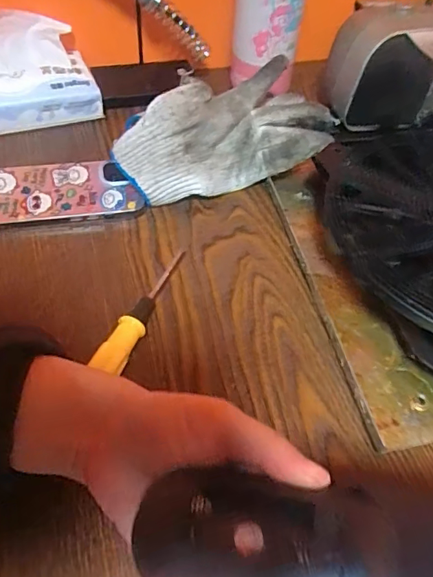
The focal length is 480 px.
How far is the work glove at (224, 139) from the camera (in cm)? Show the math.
Opposite edges: (111, 156), (336, 119)
Real size: about 21.0 cm
Apparent size = sqrt((336 - 111)^2 + (156 - 119)^2) = 228 px
Distance from the camera = focal length * real size / apparent size = 480 * 21.0 / 228 = 44.2 cm
